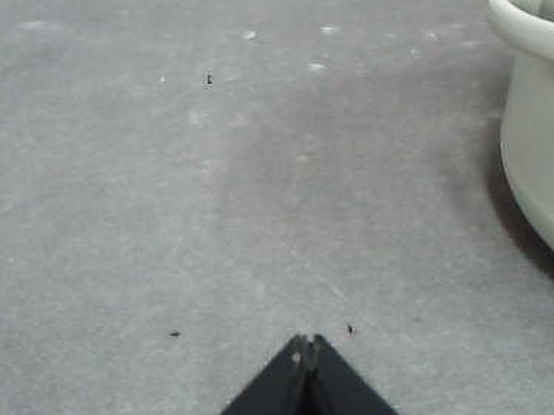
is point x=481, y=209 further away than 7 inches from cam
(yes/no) yes
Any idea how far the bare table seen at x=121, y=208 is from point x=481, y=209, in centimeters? roughly 18.6 centimeters
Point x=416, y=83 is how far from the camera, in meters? roughly 0.458 meters
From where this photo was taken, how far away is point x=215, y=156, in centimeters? roughly 39.2 centimeters
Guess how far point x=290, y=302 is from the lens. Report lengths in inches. roughly 11.4 inches
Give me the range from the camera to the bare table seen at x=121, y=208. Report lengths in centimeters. roughly 35.4 centimeters
